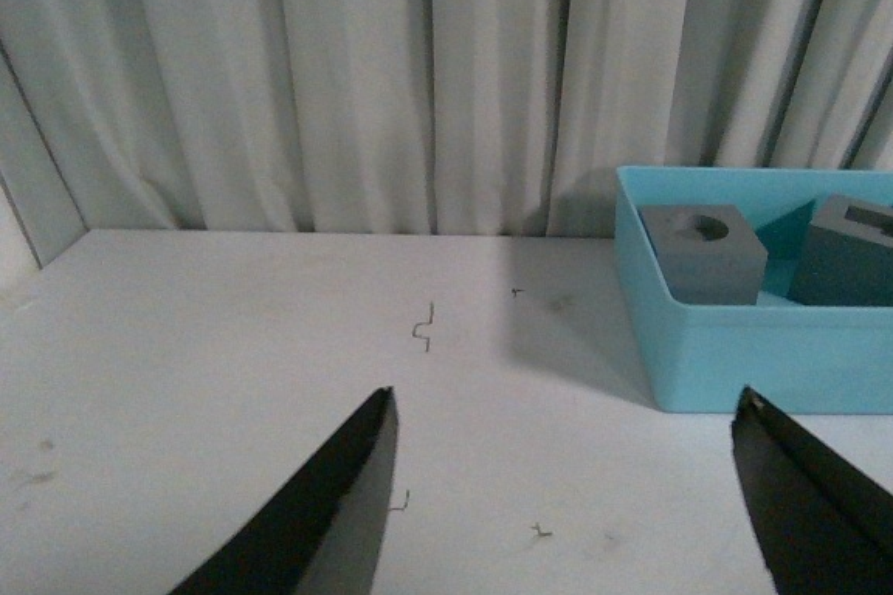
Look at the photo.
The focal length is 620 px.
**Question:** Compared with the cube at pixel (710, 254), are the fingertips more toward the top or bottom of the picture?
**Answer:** Bottom.

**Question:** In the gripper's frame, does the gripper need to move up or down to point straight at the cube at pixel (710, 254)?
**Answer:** Down.

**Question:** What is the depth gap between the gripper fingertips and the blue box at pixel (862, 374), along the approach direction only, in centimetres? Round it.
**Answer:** 25 centimetres.

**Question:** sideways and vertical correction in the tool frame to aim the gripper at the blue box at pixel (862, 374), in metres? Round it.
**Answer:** Right: 0.25 metres; down: 0.21 metres.

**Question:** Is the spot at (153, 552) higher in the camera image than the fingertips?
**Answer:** No.

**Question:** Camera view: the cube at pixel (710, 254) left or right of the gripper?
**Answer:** Right.

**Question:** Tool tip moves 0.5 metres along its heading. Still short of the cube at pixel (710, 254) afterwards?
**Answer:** No.

